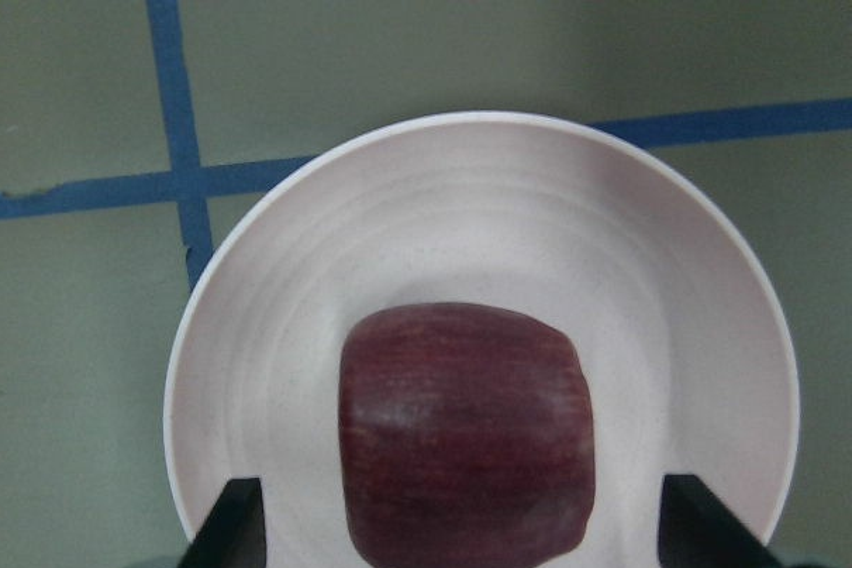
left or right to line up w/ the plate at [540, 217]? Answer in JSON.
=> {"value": "right"}
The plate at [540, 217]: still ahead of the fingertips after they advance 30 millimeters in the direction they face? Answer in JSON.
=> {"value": true}
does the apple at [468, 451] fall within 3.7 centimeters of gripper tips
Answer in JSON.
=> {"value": true}
